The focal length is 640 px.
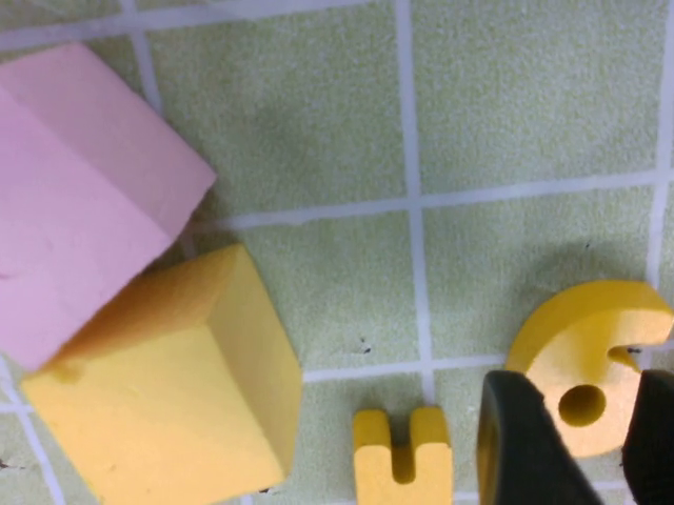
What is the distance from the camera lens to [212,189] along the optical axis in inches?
5.13

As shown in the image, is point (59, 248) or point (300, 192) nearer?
point (59, 248)

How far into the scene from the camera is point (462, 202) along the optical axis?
13.1 cm

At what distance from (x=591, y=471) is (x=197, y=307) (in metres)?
0.11

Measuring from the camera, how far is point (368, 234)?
0.439ft

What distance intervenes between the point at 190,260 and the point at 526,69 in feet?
0.25

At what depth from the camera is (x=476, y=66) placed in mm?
120

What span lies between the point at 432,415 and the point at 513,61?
0.258 feet

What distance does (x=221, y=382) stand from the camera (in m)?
0.11

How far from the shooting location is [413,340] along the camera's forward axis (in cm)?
14.3

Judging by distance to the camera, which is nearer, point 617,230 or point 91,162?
point 91,162

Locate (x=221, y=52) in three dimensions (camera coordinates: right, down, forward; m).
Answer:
(-0.022, -0.039, 0.120)

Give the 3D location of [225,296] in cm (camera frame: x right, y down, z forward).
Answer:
(-2.0, 0.7, 11.4)

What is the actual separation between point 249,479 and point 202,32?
0.266ft

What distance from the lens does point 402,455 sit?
0.15 meters

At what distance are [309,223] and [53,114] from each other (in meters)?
0.06

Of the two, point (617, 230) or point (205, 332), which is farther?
point (617, 230)

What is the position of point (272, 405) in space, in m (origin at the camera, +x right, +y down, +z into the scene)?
(-0.012, 0.027, 0.118)

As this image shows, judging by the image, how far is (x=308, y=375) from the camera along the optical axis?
148mm

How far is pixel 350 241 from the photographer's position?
134 mm

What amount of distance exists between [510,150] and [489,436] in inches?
2.23
